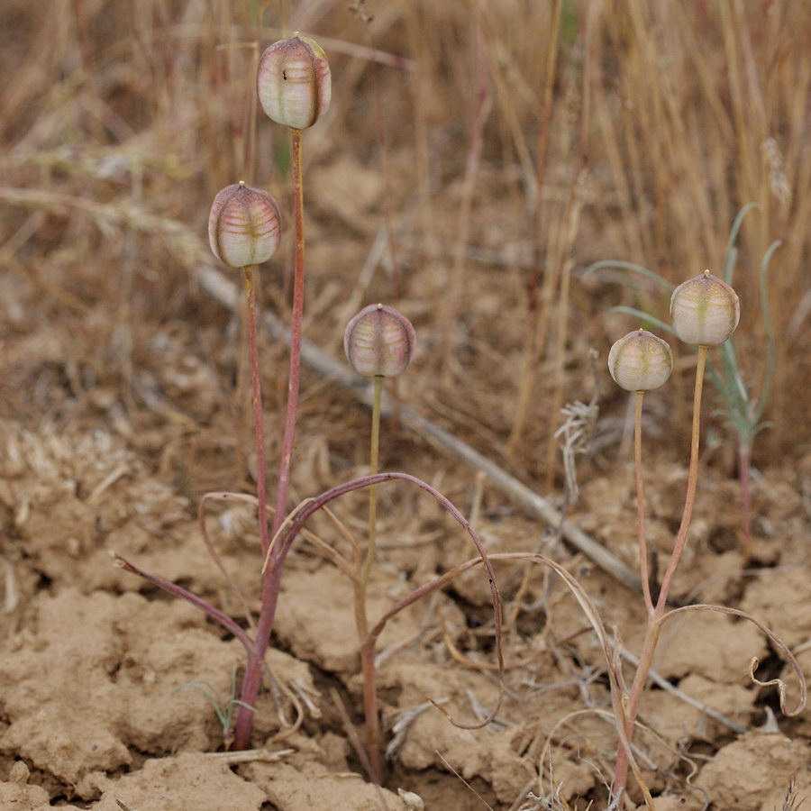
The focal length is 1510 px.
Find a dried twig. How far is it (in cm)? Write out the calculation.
Pixel: (428, 433)
Opposite edges: (197, 271), (637, 578)
Size in the image = √((637 - 197)² + (578 - 271)²) = 537 px
True size ≈ 12.7 cm
Distance = focal length × true size / size in the image = 1510 × 12.7 / 537 = 35.7 cm
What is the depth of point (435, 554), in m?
0.345
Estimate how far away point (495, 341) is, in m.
0.407
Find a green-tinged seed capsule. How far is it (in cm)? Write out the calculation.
Pixel: (294, 82)
Opposite edges: (293, 37), (296, 129)
Size in the image = √((296 - 293)² + (129 - 37)²) = 92 px
True size ≈ 1.5 cm
Distance = focal length × true size / size in the image = 1510 × 1.5 / 92 = 24.6 cm
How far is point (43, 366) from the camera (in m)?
0.382
